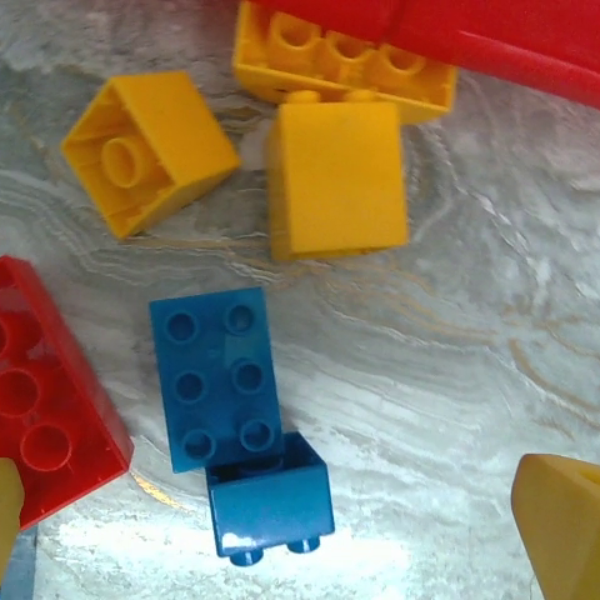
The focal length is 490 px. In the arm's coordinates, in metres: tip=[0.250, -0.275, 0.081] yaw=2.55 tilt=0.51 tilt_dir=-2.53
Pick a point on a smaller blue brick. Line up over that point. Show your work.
Smaller blue brick: pixel (270, 501)
Going straight down, the gripper lands at: (234, 433)
Gap right in the picture: about 0.008 m
Gap up in the picture: about -0.016 m
Picture right, in the arm's axes = (cos(yaw), sin(yaw)) = (cos(2.55), sin(2.55)) = (-0.830, 0.558)
Picture up, in the arm's axes = (-sin(yaw), cos(yaw)) = (-0.558, -0.830)
Move = gap right * picture right + gap up * picture up = 0.008 * (-0.830, 0.558) + (-0.016) * (-0.558, -0.830) = (0.002, 0.018) m
Target = tip + move = (0.250, -0.275) + (0.002, 0.018) = (0.252, -0.257) m
Distance to move = sqrt(0.002^2 + 0.018^2) = 0.018 m
Lined up to begin with (within 0.02 m)? 0.018 < 0.02, so yes
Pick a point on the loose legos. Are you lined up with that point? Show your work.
Loose legos: pixel (149, 150)
Going straight down, the gripper lands at: (234, 433)
Gap right in the picture: about -0.023 m
Gap up in the picture: about 0.075 m
Picture right, in the arm's axes = (cos(yaw), sin(yaw)) = (cos(2.55), sin(2.55)) = (-0.830, 0.558)
Picture up, in the arm's axes = (-sin(yaw), cos(yaw)) = (-0.558, -0.830)
Move = gap right * picture right + gap up * picture up = -0.023 * (-0.830, 0.558) + 0.075 * (-0.558, -0.830) = (-0.023, -0.075) m
Target = tip + move = (0.250, -0.275) + (-0.023, -0.075) = (0.227, -0.350) m
Distance to move = sqrt((-0.023)^2 + (-0.075)^2) = 0.078 m
Lined up (within 0.02 m)? 0.078 >= 0.02, so no
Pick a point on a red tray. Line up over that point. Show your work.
Red tray: pixel (501, 51)
Going straight down, the gripper lands at: (234, 433)
Gap right in the picture: about 0.070 m
Gap up in the picture: about 0.102 m
Picture right, in the arm's axes = (cos(yaw), sin(yaw)) = (cos(2.55), sin(2.55)) = (-0.830, 0.558)
Picture up, in the arm's axes = (-sin(yaw), cos(yaw)) = (-0.558, -0.830)
Move = gap right * picture right + gap up * picture up = 0.070 * (-0.830, 0.558) + 0.102 * (-0.558, -0.830) = (-0.115, -0.046) m
Target = tip + move = (0.250, -0.275) + (-0.115, -0.046) = (0.135, -0.321) m
Distance to move = sqrt((-0.115)^2 + (-0.046)^2) = 0.124 m
Lined up to begin with (within 0.02 m)? 0.124 >= 0.02, so no
